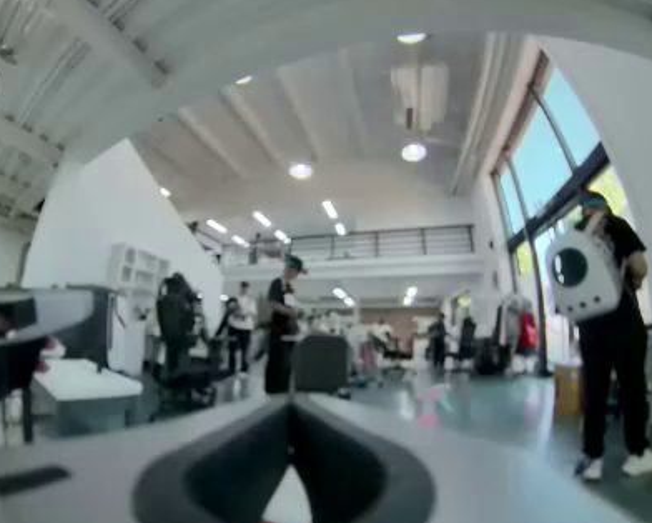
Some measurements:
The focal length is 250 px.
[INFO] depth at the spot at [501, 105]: 359.0 cm
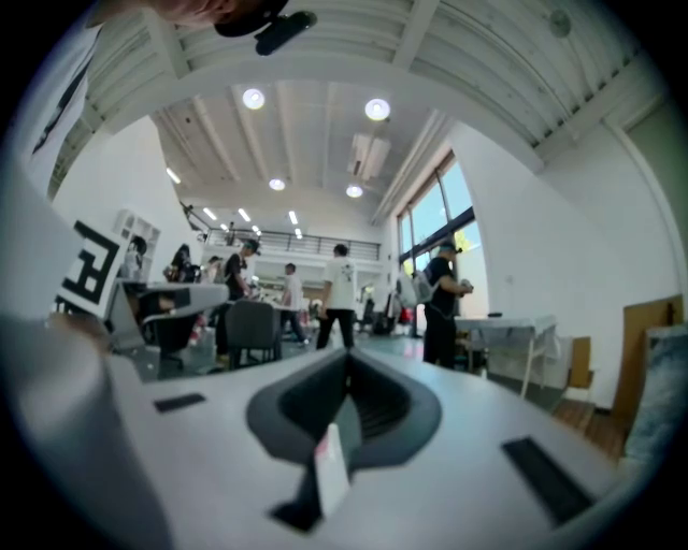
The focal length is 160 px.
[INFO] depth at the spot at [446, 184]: 331.5 cm
